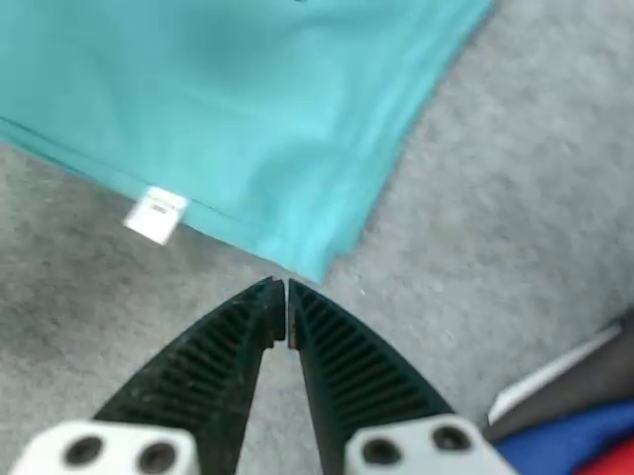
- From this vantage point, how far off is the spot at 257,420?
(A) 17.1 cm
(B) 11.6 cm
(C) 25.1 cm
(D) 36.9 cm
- (C)
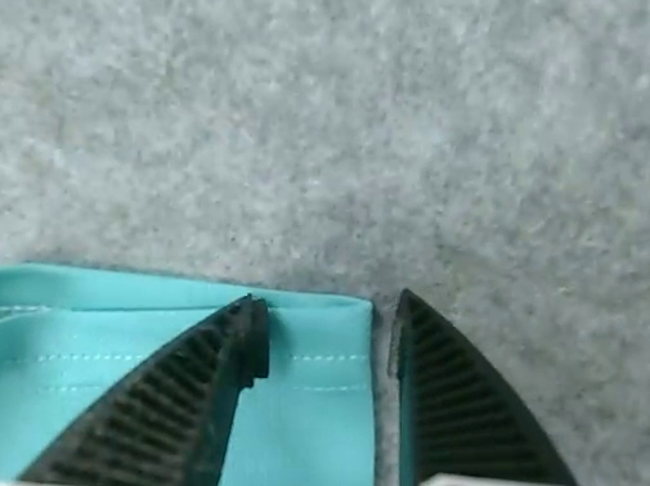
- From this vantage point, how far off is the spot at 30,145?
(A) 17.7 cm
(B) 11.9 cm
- (B)
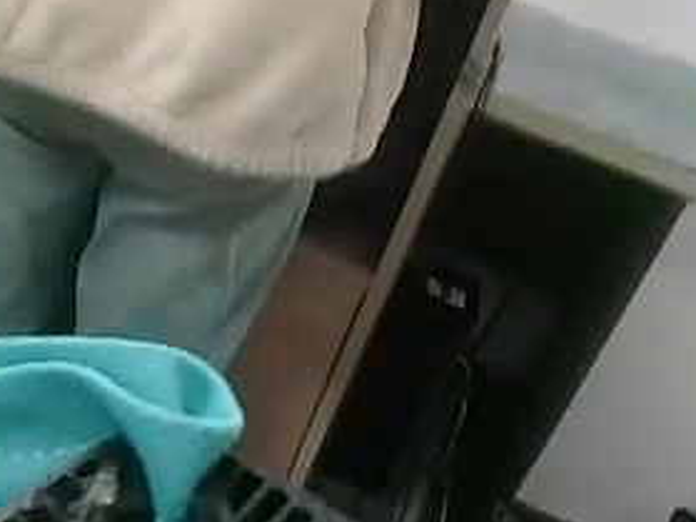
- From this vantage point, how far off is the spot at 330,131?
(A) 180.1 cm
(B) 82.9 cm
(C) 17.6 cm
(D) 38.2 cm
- (B)
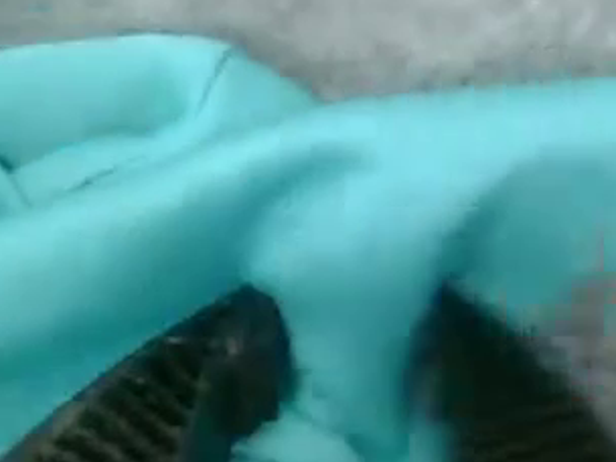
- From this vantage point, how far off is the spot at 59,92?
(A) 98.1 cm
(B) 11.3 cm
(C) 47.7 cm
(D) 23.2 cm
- (B)
